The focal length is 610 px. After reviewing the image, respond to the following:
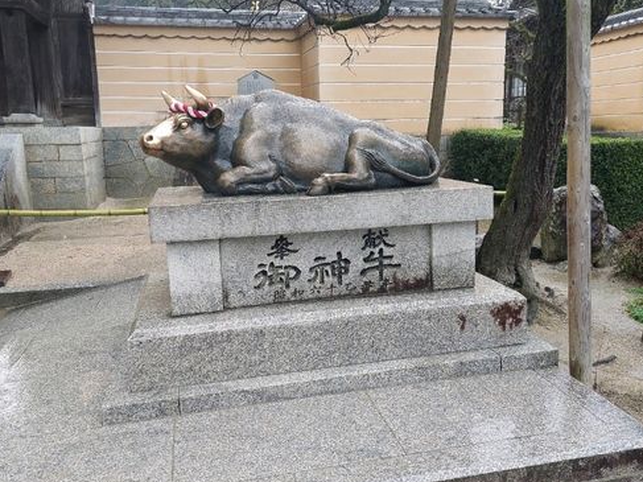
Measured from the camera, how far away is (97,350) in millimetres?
4662

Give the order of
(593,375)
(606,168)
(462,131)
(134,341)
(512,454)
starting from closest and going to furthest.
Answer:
(512,454)
(134,341)
(593,375)
(606,168)
(462,131)

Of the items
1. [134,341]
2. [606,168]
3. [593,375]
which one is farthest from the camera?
[606,168]

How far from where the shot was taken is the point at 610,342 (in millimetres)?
5374

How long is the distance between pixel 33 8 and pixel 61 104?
239 centimetres

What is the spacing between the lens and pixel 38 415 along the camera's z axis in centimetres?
371

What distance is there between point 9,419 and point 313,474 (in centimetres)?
194

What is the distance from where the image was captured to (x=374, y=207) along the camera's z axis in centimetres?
404

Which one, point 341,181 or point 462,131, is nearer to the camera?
point 341,181

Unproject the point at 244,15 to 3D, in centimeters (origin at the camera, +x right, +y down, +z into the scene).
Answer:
(-168, -497, 1363)

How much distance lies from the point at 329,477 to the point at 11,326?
4.21m

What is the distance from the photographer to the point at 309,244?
13.4 feet

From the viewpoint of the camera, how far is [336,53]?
13.1 meters

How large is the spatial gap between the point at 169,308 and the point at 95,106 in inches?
421

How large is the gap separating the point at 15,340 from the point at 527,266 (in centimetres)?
475

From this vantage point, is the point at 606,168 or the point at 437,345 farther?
the point at 606,168

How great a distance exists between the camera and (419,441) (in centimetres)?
323

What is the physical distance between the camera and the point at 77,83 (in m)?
13.9

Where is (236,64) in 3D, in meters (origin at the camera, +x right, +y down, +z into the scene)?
(-1.92, -4.02, 14.06)

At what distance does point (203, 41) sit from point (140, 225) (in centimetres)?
517

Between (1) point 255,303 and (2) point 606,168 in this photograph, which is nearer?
(1) point 255,303

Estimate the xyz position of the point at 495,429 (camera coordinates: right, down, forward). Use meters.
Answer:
(0.95, 1.03, 3.32)

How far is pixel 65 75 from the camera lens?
13.8 metres
